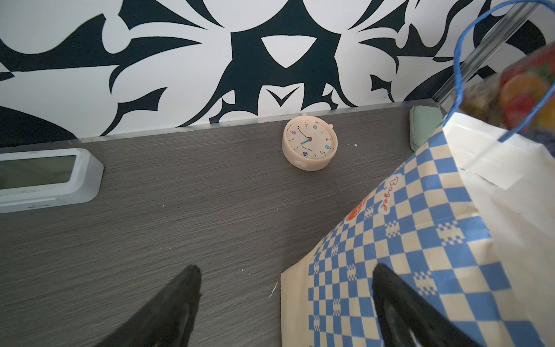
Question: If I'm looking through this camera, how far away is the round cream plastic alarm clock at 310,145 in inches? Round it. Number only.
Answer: 17

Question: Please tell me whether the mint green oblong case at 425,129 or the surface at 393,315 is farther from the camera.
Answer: mint green oblong case at 425,129

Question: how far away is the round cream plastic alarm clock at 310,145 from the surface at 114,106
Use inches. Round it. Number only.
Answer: 16

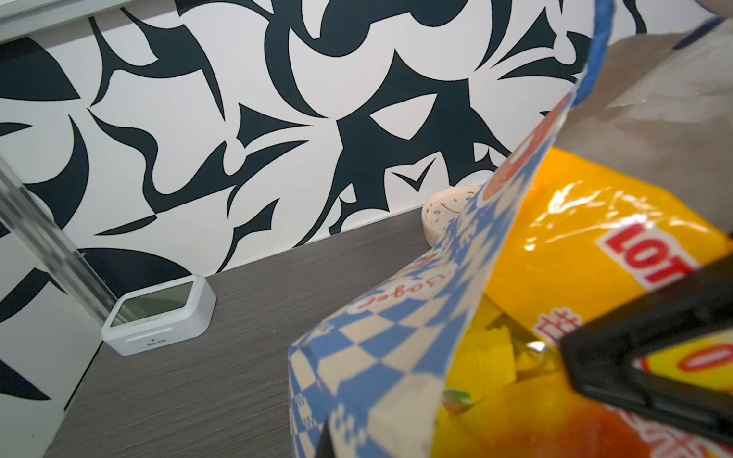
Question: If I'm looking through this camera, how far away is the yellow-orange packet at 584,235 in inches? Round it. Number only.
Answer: 4

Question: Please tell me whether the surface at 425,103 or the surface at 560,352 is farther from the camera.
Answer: surface at 425,103

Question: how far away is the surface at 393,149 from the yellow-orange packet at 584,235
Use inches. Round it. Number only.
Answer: 19

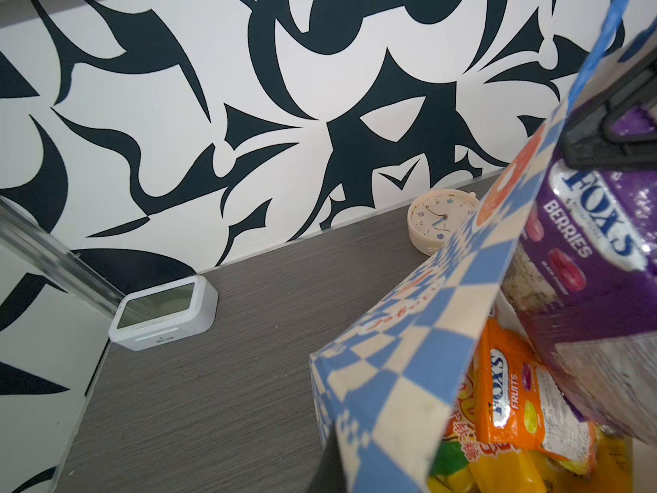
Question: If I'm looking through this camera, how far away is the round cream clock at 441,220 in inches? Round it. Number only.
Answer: 17

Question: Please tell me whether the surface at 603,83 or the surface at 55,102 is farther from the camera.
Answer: surface at 55,102

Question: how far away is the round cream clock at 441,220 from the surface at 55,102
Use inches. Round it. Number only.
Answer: 22

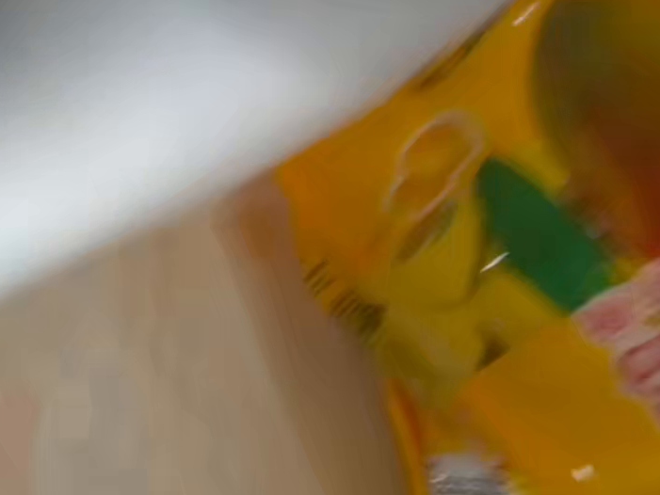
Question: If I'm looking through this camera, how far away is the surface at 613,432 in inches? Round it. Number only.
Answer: 7

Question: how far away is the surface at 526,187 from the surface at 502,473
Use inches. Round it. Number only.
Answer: 3

